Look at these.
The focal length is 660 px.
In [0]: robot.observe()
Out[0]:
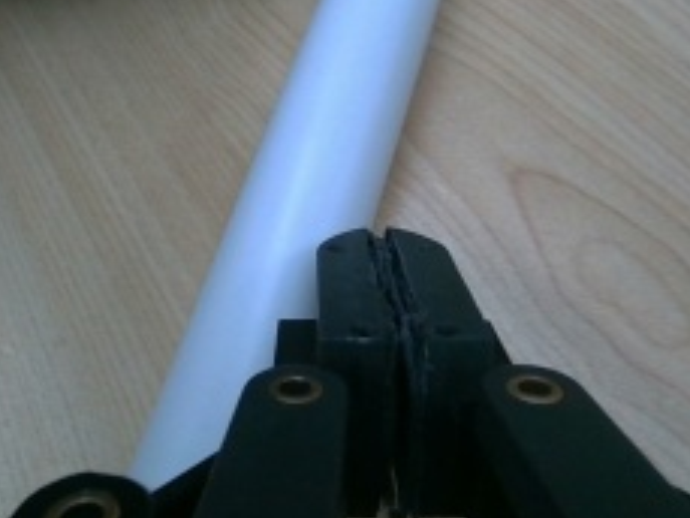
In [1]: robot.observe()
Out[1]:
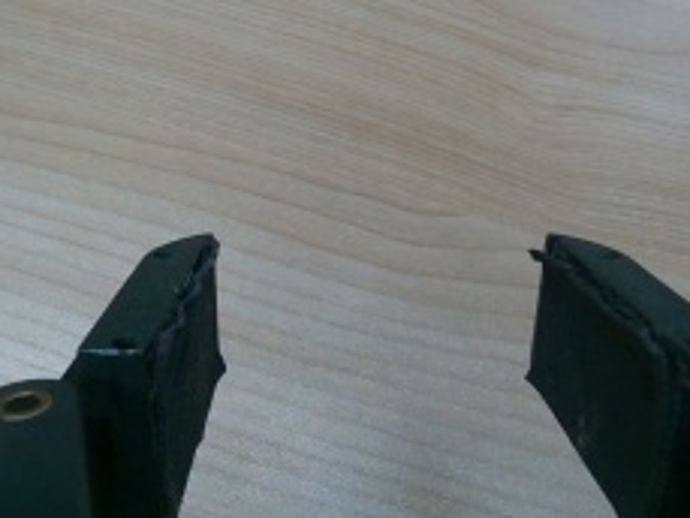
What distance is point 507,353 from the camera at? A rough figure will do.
16 cm

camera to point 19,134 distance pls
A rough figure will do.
18 cm

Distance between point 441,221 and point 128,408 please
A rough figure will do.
12 cm

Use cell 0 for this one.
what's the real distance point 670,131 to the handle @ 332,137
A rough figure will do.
7 cm

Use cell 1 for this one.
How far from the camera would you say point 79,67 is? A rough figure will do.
19 cm

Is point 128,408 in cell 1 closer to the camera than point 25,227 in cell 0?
yes

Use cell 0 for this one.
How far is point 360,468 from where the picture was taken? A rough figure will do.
8 cm

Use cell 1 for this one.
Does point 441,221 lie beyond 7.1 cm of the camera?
yes

